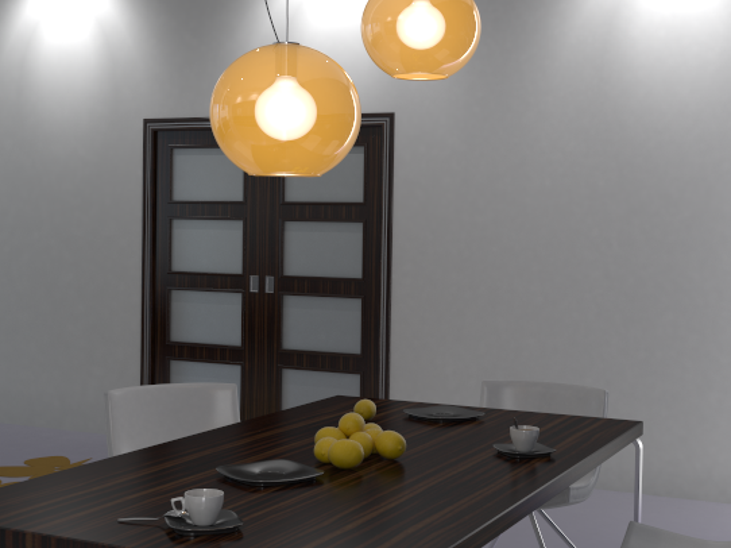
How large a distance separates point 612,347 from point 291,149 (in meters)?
4.07

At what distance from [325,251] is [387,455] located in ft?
13.3

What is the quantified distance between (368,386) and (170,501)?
4.40 m

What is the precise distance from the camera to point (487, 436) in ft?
11.8

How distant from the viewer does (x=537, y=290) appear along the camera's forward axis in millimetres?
6591

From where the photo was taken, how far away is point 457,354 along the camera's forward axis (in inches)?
268

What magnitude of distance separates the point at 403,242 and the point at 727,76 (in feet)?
6.58

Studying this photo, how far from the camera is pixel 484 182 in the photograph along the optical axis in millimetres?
6701

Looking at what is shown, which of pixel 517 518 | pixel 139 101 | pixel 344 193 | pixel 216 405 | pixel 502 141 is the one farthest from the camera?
pixel 139 101

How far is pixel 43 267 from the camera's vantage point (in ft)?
26.4

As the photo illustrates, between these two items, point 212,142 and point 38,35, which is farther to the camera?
point 38,35

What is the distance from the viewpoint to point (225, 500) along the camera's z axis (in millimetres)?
2725

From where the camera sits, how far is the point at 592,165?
6436 millimetres

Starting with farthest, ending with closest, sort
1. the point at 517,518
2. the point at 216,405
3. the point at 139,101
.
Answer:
1. the point at 139,101
2. the point at 216,405
3. the point at 517,518

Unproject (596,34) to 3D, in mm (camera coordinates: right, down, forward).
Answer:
(1242, -1286, 6403)

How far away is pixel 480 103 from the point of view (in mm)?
6698

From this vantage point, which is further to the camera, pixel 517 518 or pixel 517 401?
pixel 517 401

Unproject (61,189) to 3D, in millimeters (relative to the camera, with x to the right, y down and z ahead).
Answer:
(-2026, -562, 7978)

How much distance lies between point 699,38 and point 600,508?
2465 mm

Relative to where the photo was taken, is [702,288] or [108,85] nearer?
[702,288]

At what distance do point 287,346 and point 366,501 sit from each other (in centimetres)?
461

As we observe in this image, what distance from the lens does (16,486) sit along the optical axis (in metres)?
2.83

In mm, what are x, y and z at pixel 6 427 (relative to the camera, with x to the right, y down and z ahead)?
(-2425, 1032, 8098)
